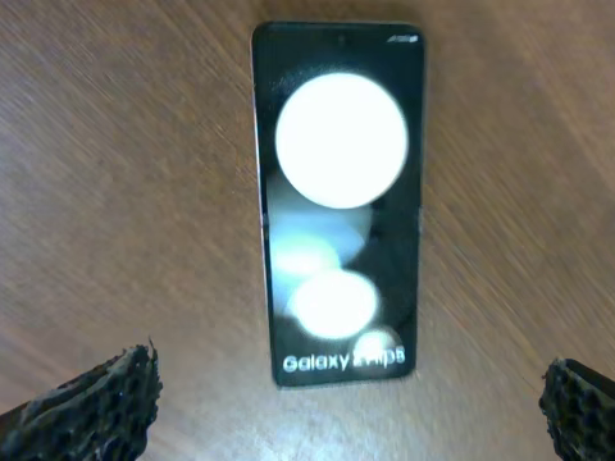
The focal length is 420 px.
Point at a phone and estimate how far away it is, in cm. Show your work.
Location: (337, 69)
Edge pixels: (260, 204), (420, 204)
Span in the image = 420 − 260 = 160 px
Actual span ≈ 7.2 cm
Depth = focal length × actual span ÷ span in the image = 420 × 7.2 ÷ 160 = 18.9 cm
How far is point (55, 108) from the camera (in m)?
0.167
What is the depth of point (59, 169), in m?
0.172
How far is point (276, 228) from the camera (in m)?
0.185
